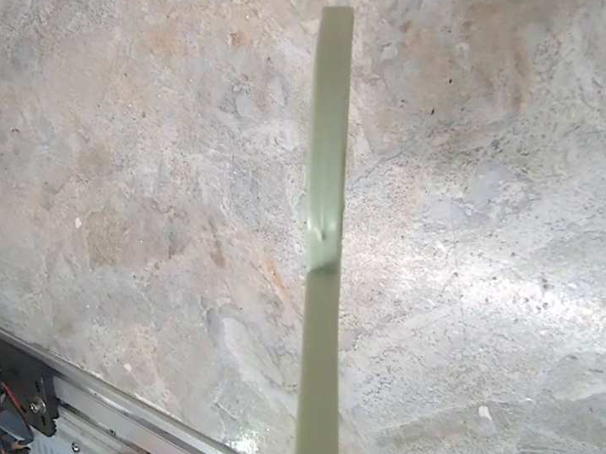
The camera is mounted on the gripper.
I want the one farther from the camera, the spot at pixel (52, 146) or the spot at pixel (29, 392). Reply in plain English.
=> That's the spot at pixel (29, 392).
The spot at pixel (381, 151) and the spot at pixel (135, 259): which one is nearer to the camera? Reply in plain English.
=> The spot at pixel (381, 151), it seems.
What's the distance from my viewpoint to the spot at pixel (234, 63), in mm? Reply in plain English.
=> Approximately 298 millimeters.
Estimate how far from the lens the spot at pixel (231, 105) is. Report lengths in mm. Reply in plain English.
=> Estimated at 307 millimeters.
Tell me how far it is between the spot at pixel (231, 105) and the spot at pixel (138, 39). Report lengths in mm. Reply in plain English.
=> Looks like 75 millimeters.
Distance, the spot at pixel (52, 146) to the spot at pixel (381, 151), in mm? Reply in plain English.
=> The distance is about 261 millimeters.
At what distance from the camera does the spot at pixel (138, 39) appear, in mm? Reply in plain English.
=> 331 millimeters.
